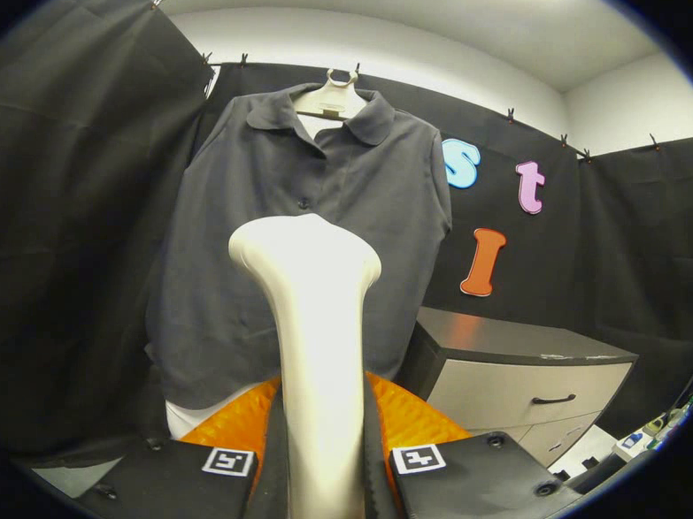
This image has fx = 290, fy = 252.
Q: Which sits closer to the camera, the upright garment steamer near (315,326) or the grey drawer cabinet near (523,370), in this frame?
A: The upright garment steamer.
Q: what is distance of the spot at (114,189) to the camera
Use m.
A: 0.686 metres.
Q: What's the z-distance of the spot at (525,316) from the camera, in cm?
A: 117.2 centimetres.
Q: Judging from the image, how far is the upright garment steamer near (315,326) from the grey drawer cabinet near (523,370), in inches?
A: 16.2 inches.
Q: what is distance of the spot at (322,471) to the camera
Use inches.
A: 3.0 inches.
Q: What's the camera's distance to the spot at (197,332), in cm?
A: 37.7 centimetres.
